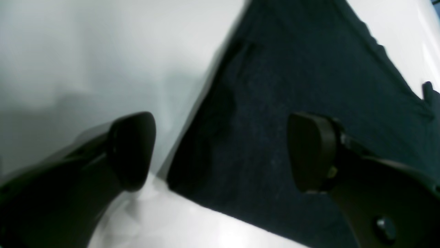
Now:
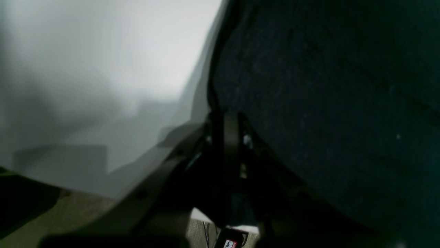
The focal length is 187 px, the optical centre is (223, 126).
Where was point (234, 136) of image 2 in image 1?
moved
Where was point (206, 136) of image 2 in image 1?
on the gripper
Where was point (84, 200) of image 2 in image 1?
out of view
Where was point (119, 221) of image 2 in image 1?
on the gripper
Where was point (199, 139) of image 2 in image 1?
on the gripper
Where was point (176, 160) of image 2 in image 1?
on the gripper
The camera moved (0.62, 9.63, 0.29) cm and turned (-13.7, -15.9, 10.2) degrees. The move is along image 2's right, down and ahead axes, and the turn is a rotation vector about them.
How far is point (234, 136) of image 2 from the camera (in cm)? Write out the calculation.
In image 1: it moved, so can't triangulate
Depth ≈ 10.0 cm
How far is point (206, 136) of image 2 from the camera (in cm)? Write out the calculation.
In image 1: it moves with the camera, so can't triangulate
Depth ≈ 9.5 cm
